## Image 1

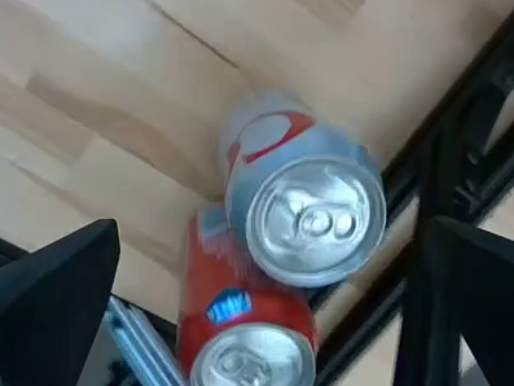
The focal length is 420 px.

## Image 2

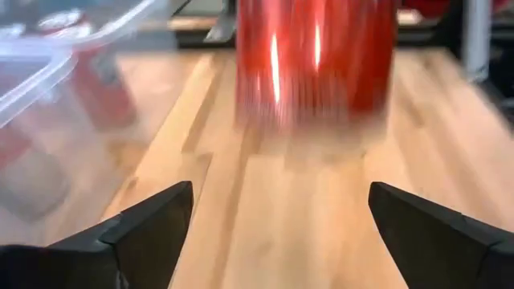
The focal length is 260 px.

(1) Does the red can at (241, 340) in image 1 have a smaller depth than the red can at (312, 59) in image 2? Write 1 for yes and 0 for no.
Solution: 0
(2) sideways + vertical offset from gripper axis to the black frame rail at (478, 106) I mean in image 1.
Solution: Right 13 cm; up 0 cm.
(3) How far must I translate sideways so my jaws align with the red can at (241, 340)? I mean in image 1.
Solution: Left 1 cm.
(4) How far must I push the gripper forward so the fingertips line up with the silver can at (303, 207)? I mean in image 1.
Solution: 5 cm.
